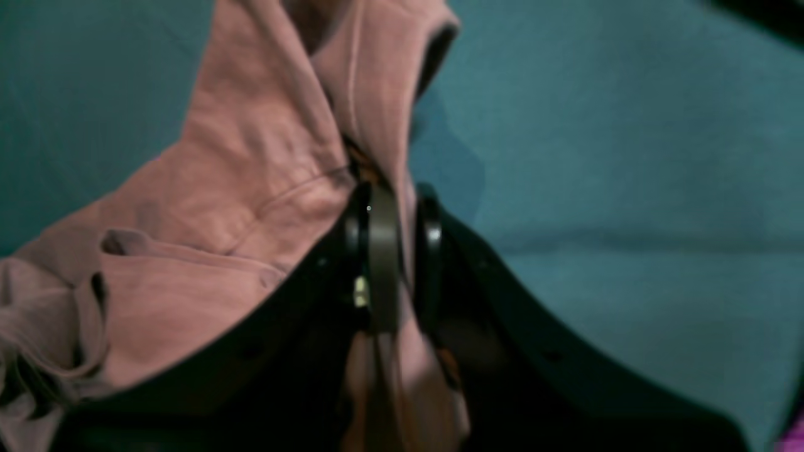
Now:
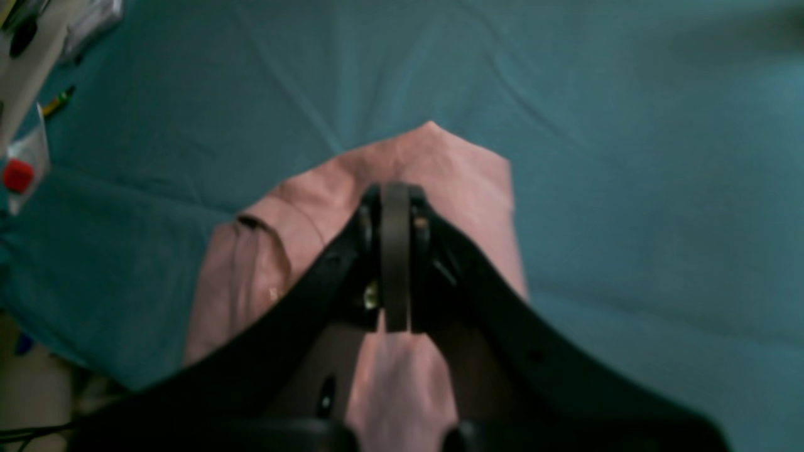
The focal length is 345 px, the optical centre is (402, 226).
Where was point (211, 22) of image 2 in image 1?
out of view
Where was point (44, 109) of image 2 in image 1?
out of view
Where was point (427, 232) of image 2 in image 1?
on the gripper
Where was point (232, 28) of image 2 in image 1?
out of view
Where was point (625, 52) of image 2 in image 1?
out of view
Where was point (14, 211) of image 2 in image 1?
out of view
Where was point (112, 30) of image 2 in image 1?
out of view
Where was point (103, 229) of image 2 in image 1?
out of view
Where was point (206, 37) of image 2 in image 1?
out of view
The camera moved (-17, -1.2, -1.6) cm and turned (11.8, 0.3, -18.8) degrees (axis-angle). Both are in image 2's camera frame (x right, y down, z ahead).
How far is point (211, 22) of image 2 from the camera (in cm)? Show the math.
Match in image 1: out of view, so can't triangulate
Depth ≈ 36.4 cm
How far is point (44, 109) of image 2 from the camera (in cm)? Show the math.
Match in image 1: out of view, so can't triangulate
Depth ≈ 45.0 cm
